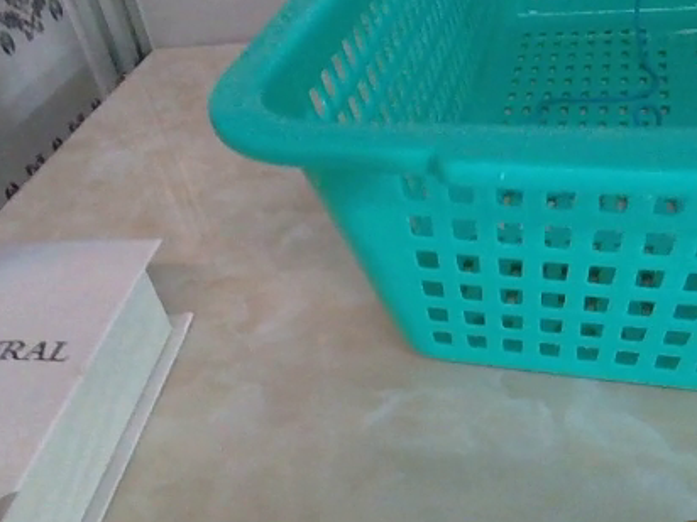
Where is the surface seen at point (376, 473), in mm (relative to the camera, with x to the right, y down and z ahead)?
(8, 63, 194)

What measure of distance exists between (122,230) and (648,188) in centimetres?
25.6

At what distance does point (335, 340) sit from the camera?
239mm

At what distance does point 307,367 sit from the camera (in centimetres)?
23.1

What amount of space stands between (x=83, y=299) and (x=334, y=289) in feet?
0.306

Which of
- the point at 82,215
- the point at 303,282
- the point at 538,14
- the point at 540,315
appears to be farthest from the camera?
the point at 538,14

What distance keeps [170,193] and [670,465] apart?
25.4 cm

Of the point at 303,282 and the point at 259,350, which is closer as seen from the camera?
the point at 259,350

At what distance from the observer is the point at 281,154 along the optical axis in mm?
141

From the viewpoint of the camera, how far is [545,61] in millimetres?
372

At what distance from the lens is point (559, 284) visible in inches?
6.56

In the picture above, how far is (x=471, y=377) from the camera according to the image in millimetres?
217

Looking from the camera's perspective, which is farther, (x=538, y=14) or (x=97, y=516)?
(x=538, y=14)

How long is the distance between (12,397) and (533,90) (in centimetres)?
28.2

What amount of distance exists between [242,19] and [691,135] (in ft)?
1.463

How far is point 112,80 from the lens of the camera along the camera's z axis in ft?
1.735

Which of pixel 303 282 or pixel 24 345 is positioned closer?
pixel 24 345

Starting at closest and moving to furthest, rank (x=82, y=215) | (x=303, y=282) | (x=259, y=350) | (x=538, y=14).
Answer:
(x=259, y=350), (x=303, y=282), (x=82, y=215), (x=538, y=14)

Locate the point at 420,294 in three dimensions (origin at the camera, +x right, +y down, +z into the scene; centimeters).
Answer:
(2.0, 1.0, 19.0)

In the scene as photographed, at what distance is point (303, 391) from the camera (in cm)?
22.3

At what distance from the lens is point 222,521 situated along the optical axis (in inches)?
7.43

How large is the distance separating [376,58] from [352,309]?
0.090m

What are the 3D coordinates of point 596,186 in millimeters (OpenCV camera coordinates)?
(44, -13, 119)
